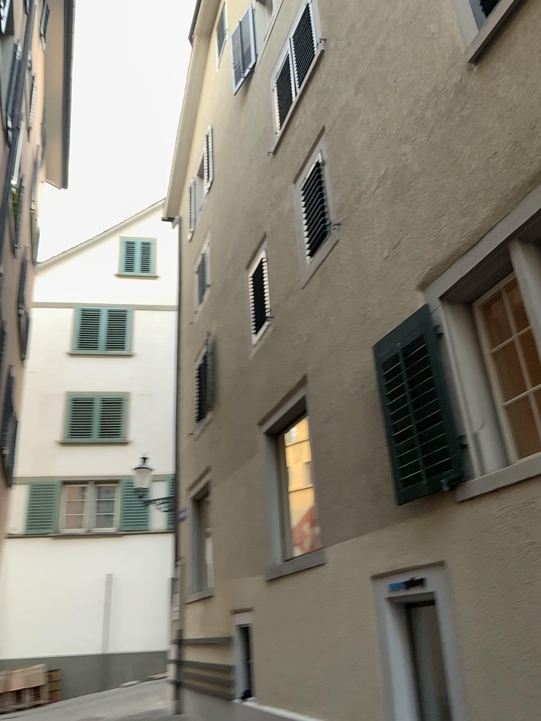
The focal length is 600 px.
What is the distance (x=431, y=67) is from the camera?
467 centimetres

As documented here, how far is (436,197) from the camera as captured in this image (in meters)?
4.62

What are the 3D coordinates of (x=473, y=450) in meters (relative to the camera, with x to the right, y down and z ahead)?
(1.38, 0.63, 4.14)

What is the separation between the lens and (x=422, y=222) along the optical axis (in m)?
4.76

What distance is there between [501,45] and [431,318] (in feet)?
6.30

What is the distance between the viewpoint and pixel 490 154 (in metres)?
4.11

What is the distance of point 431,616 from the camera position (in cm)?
430

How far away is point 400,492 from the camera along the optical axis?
15.3 ft

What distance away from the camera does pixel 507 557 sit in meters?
3.62

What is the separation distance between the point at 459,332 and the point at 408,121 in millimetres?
1800

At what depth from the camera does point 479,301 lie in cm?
472

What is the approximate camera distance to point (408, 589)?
4574 millimetres

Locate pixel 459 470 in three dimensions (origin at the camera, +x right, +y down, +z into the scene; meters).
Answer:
(1.28, 0.76, 4.12)

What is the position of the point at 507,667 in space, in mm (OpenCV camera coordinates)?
(1374, 1803, 3529)
